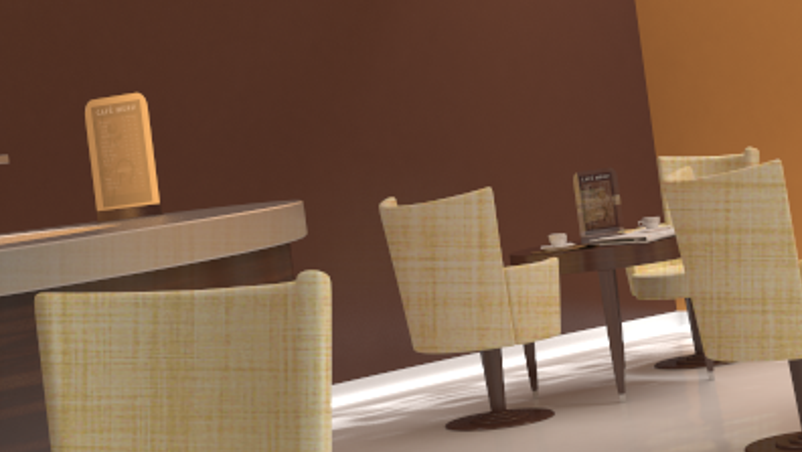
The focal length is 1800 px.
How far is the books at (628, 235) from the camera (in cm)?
804.5
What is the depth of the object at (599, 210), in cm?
831.6
